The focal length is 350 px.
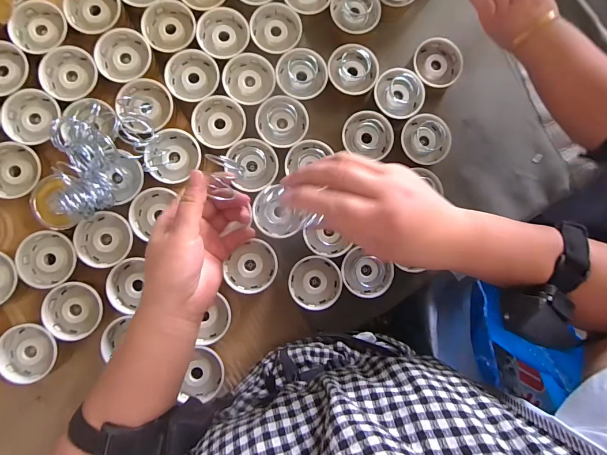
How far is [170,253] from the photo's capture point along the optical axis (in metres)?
0.29

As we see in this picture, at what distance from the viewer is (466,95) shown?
0.49 meters

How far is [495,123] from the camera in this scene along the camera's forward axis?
1.614 ft

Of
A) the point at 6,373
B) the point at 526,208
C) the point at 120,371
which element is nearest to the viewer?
the point at 120,371

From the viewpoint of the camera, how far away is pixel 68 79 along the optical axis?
1.392 feet

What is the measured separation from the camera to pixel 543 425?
25.0 centimetres

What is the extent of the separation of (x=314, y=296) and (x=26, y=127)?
0.41 meters

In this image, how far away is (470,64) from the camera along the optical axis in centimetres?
49.7

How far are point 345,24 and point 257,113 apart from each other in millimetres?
176

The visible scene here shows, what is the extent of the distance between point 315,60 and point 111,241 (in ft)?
1.12

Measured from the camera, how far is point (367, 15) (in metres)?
0.47

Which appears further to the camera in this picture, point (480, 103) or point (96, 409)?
point (480, 103)

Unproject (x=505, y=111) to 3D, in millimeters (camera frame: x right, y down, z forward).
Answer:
(290, -167, 494)

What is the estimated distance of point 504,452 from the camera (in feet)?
0.70

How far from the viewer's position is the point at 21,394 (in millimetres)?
460

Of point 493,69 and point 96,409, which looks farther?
point 493,69

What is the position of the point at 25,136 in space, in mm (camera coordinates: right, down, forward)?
(-344, -113, 432)

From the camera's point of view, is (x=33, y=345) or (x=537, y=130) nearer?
(x=33, y=345)

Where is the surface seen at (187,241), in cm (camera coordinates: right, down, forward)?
(-9.7, 1.2, 28.9)

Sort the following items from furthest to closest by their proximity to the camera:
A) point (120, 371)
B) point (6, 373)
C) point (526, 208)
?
point (526, 208) → point (6, 373) → point (120, 371)

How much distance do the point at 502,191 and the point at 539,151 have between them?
7.5cm

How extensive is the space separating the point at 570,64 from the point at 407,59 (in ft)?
0.63

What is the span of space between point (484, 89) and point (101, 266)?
568 millimetres
